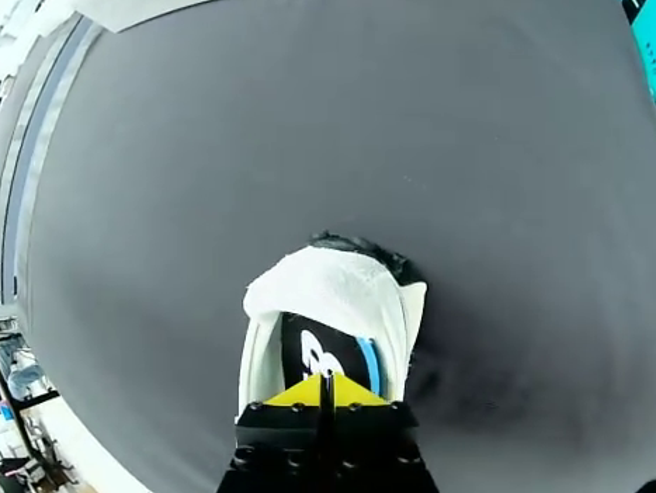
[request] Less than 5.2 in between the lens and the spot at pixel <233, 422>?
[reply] Nope.
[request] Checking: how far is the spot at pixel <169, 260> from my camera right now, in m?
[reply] That's 0.244 m.
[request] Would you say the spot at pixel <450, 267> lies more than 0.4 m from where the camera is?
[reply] Nope.
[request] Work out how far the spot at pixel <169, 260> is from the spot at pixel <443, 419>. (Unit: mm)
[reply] Estimated: 268 mm.
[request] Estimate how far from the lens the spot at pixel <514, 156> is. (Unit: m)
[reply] 0.174 m.
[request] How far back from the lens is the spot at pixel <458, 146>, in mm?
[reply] Estimated at 185 mm.
